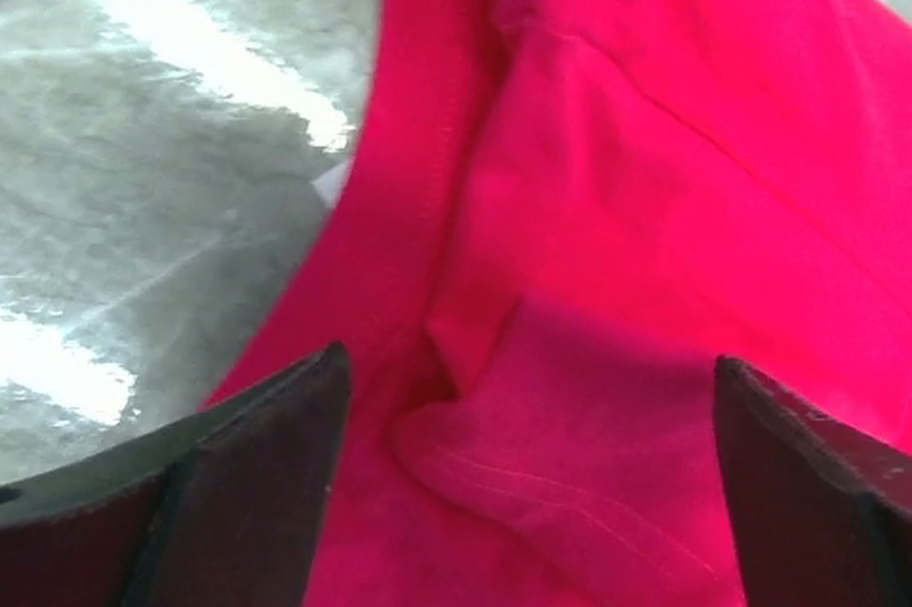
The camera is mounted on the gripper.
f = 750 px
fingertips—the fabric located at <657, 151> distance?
The gap is 6.7cm.

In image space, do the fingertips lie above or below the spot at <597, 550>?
In the image, the fingertips are above the spot at <597, 550>.

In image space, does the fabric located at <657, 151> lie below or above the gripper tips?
The fabric located at <657, 151> appears above the gripper tips in the photo.

